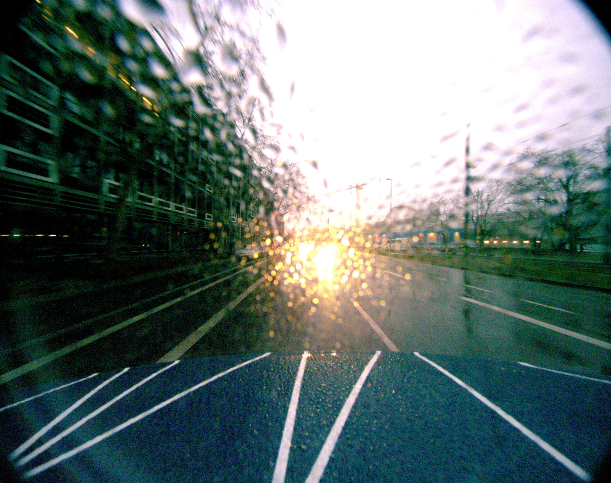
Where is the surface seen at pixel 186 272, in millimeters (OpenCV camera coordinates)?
(-6527, 1572, 11627)

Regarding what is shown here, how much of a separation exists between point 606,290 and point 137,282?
1723 cm

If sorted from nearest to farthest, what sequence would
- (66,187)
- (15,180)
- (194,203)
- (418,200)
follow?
(15,180), (66,187), (418,200), (194,203)

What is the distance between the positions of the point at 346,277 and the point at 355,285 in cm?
182

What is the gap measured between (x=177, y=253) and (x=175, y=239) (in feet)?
5.13

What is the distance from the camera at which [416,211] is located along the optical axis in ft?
66.3

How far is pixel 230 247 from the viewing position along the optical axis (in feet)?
107

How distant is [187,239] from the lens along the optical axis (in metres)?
26.5

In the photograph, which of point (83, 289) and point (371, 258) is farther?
point (371, 258)

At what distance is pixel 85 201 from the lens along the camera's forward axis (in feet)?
42.3

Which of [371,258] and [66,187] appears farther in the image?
[371,258]

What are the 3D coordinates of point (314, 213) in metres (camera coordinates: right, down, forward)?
(1.47, -5.84, 41.63)

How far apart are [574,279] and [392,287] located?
874 centimetres

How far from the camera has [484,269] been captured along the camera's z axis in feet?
43.5

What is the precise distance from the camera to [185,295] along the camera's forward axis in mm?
7235

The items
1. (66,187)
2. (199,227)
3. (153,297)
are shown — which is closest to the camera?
(153,297)

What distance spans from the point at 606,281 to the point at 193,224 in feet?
109

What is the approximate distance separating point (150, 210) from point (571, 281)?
88.0 feet

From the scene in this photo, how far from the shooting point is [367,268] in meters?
14.8

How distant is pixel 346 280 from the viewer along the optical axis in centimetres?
1031

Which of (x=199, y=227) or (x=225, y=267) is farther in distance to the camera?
(x=199, y=227)

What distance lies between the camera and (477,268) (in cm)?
1406

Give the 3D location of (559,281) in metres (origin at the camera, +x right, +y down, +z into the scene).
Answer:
(10.72, 1.58, 9.09)
